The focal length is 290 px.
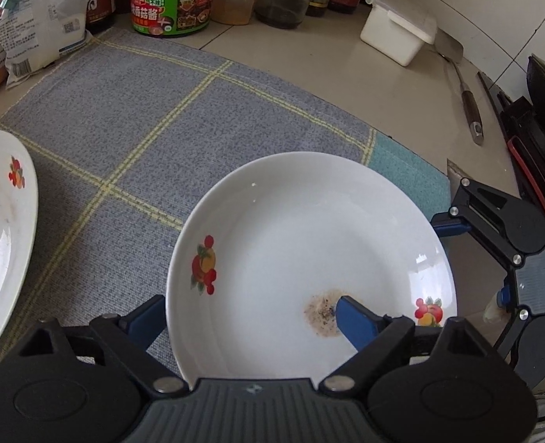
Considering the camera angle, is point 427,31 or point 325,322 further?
point 427,31

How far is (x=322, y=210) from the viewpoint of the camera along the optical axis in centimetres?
19.6

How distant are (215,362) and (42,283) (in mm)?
118

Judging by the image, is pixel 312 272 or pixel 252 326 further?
pixel 312 272

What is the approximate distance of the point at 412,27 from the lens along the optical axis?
0.991ft

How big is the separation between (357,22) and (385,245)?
0.44 meters

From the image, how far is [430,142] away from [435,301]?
0.683ft

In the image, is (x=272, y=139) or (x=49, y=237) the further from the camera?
(x=272, y=139)

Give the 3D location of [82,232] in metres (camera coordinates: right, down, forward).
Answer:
(-0.121, 0.006, 0.157)

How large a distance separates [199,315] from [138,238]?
65 mm

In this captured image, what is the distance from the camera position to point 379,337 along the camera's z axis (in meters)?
0.09

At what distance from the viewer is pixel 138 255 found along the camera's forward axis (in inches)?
6.42

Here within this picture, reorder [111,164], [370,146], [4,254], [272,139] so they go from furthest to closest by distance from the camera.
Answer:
[370,146] > [272,139] > [111,164] > [4,254]

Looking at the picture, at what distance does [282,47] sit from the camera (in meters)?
0.30

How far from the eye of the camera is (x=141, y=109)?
210 mm

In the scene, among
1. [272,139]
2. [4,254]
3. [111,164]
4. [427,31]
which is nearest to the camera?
[4,254]

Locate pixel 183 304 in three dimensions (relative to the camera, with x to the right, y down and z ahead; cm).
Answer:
(-4.3, 4.0, 13.3)

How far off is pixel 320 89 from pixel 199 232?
0.691 ft

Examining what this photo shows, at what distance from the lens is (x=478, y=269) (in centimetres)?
23.0

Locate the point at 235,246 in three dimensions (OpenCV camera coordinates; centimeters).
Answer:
(-2.2, 1.5, 16.9)

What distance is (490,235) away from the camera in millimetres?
168

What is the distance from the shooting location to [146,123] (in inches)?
8.08

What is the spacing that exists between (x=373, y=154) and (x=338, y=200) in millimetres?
86
